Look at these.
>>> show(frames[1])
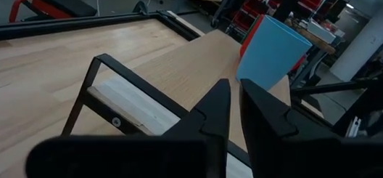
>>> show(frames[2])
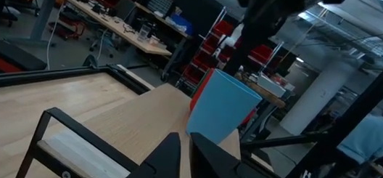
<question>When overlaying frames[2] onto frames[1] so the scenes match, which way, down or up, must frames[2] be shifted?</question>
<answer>up</answer>
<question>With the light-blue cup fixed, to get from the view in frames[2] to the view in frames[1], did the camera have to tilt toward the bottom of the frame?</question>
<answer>yes</answer>
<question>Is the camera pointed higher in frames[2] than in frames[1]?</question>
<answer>yes</answer>
